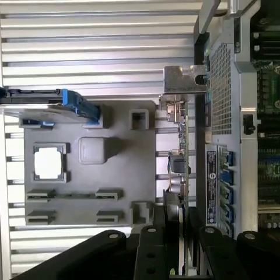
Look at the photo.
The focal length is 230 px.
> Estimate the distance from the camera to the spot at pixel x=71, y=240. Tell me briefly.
Somewhere near 15.6 inches.
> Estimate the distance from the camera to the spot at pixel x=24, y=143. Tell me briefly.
Somewhere near 15.6 inches.
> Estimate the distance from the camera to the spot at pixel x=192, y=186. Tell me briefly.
Somewhere near 15.1 inches.
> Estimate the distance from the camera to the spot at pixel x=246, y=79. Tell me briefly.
Somewhere near 8.3 inches.
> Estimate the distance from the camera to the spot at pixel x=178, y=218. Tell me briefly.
Somewhere near 5.1 inches.
